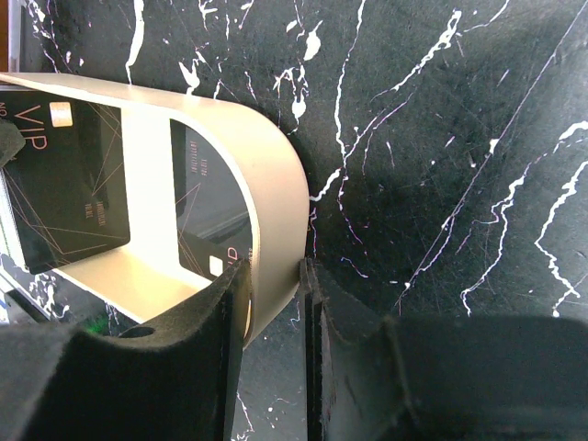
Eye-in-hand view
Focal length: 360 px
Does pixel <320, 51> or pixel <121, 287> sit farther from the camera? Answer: pixel <121, 287>
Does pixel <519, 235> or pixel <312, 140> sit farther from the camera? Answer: pixel <312, 140>
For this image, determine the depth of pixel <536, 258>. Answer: ~113 millimeters
